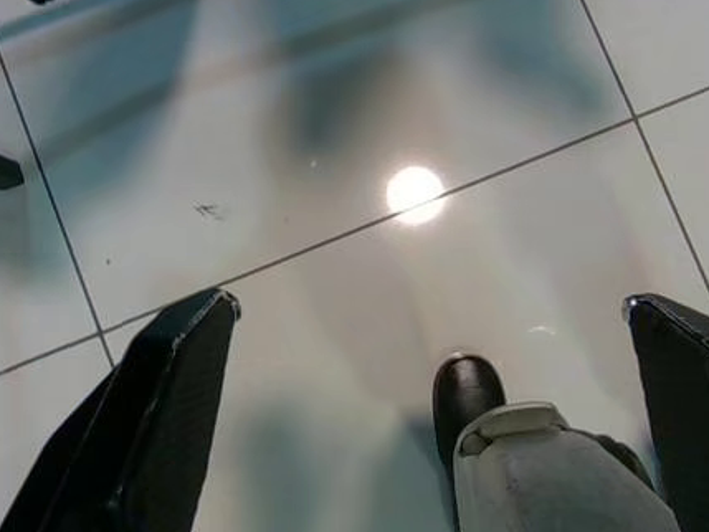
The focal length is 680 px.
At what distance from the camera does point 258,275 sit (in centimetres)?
71.0

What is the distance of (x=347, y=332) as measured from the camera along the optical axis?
0.699 meters

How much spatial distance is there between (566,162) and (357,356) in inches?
11.89

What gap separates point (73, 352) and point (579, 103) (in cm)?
59.8

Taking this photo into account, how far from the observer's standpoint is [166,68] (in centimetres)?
73.5

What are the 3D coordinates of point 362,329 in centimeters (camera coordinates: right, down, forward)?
(0.9, 6.5, 69.8)

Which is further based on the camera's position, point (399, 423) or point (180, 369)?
point (399, 423)

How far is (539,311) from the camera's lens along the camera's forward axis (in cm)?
69.1

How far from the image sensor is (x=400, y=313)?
69.9cm

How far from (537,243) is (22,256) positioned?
54.5 cm

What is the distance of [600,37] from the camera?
719mm

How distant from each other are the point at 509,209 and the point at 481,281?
0.083 metres

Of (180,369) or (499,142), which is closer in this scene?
(180,369)

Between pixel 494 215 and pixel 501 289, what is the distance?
79mm

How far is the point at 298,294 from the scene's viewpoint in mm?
706

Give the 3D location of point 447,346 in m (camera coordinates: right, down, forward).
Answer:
(0.095, 0.082, 0.692)

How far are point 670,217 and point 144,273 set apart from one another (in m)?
0.559

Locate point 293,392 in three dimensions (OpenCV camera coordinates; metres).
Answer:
(-0.062, 0.129, 0.699)

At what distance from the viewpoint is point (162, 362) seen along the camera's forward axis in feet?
0.281

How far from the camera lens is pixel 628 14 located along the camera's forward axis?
72.0 cm
